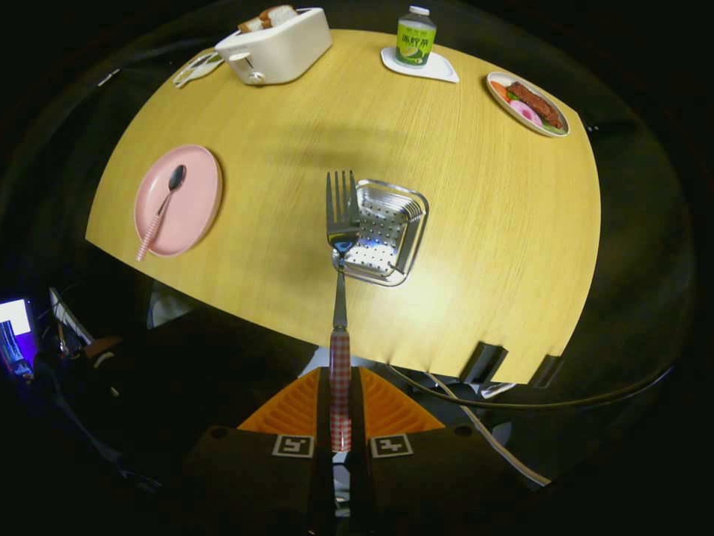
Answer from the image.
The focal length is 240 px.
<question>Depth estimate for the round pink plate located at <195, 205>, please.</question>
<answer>About 32.8cm.</answer>
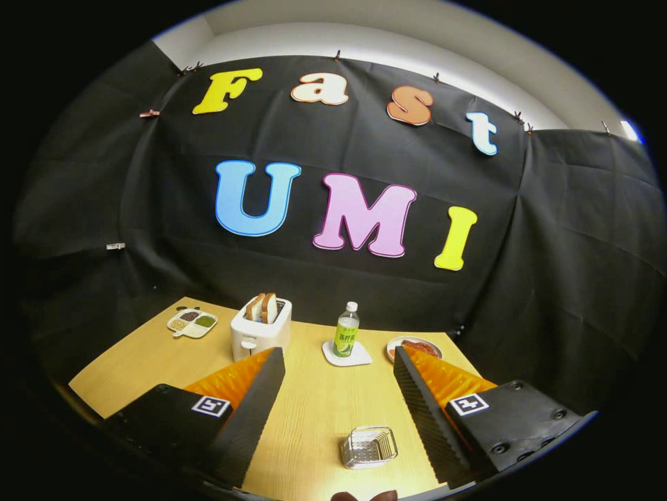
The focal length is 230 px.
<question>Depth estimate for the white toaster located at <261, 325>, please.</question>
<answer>About 50.7cm.</answer>
